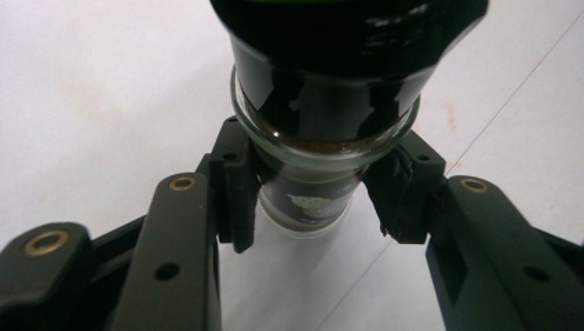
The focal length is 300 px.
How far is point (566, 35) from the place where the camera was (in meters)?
0.209

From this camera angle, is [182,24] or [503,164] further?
[182,24]

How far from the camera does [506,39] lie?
203 millimetres

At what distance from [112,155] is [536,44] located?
0.898 feet

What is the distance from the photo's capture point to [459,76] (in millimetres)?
185

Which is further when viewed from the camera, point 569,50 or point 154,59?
point 569,50

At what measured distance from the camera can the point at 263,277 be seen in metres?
0.126

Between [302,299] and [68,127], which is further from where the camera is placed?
[68,127]

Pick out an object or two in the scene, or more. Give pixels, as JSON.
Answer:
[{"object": "jar", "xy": [324, 124]}]

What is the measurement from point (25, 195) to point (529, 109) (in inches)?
10.65

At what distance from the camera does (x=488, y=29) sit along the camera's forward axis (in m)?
0.206

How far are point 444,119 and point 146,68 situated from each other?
0.173 meters

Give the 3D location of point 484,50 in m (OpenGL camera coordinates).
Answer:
(0.129, 0.076, -0.197)

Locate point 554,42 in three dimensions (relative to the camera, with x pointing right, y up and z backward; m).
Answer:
(0.182, 0.085, -0.205)

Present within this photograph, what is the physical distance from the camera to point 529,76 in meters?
0.189

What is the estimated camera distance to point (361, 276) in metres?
0.129

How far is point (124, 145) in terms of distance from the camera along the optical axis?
149mm

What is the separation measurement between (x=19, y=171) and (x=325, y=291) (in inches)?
5.92
